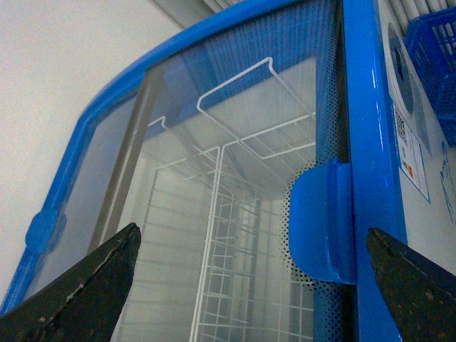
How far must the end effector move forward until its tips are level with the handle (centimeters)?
6
